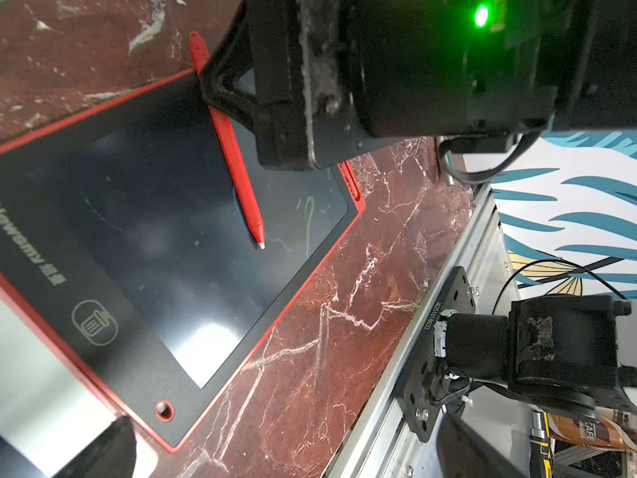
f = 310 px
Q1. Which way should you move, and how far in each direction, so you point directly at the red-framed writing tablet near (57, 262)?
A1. left 94 mm and up 26 mm

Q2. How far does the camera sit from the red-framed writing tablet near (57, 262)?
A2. roughly 128 mm

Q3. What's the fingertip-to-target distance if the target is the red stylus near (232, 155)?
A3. roughly 143 mm

